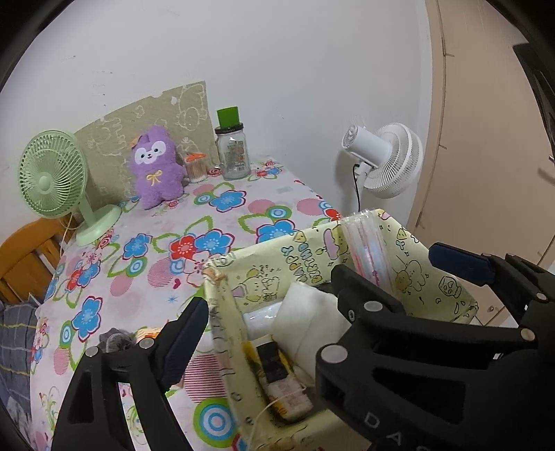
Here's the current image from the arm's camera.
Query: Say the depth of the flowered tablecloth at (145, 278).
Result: 295 millimeters
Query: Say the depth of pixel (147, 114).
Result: 431 millimeters
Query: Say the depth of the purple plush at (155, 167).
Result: 436 millimeters
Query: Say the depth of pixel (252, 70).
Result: 472 millimeters
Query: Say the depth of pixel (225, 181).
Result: 526 millimeters
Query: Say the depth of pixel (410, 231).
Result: 1197 millimeters
